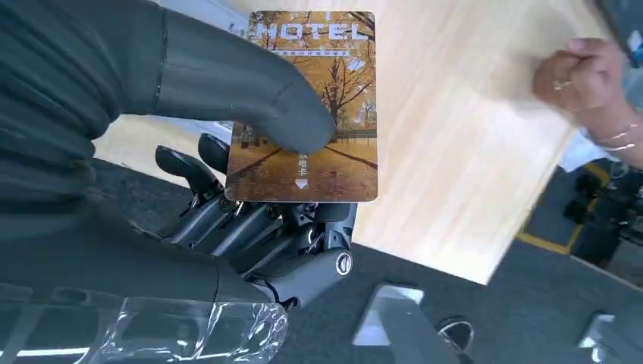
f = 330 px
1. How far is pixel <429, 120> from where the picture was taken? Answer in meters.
Estimated at 0.339m.
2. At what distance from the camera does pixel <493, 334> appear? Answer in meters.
2.043m from the camera.
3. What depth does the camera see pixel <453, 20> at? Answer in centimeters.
Roughly 31.3cm from the viewpoint.
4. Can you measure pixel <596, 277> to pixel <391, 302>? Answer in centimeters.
I get 195.2cm.
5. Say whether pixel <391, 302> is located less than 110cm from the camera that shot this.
no
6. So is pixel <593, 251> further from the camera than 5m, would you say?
no
